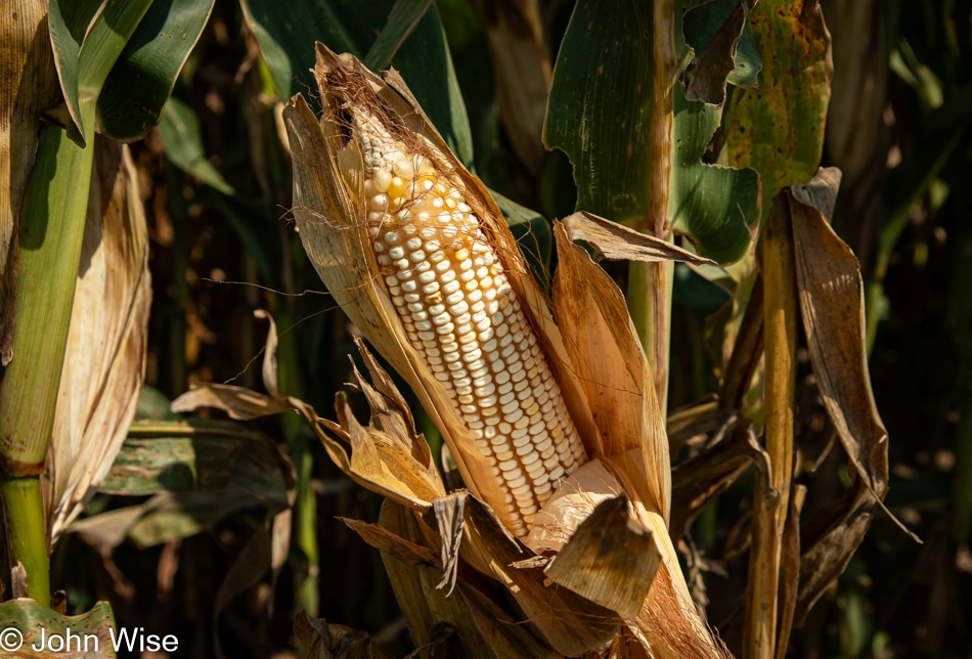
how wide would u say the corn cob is 0.041 m, roughly.
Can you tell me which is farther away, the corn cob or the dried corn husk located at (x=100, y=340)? The dried corn husk, I'd say.
